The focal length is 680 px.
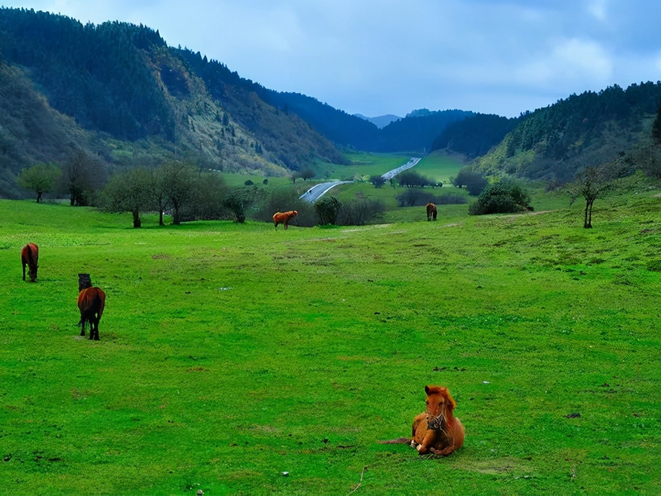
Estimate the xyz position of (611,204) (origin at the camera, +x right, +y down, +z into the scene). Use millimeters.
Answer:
(24941, -3884, 60281)

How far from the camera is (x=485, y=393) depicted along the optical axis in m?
17.1

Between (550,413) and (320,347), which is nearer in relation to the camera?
(550,413)

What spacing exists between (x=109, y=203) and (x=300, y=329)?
51520 millimetres

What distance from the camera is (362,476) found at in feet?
37.4

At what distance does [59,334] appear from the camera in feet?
71.3

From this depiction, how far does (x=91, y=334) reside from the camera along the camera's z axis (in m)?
21.4

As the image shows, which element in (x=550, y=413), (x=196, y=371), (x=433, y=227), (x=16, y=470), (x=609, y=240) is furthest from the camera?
(x=433, y=227)

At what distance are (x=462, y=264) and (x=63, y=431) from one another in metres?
29.0

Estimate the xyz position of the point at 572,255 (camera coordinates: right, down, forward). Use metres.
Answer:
(13.89, 0.43, 39.05)

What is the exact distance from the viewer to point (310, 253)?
44.0 meters

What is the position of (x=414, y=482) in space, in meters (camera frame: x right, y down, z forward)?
(1.38, 3.86, 11.14)

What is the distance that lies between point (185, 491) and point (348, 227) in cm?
5747

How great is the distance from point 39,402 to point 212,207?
210 feet

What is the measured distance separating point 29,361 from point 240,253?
25277mm

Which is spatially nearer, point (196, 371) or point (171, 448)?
point (171, 448)

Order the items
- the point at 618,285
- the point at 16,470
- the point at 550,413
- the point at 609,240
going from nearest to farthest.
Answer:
the point at 16,470 < the point at 550,413 < the point at 618,285 < the point at 609,240

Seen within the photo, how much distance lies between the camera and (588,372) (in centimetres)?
1933

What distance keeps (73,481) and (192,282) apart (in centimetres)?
2252

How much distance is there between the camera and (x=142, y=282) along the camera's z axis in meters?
32.6

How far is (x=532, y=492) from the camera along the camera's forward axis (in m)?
10.8

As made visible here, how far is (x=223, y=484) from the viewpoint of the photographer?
11100mm
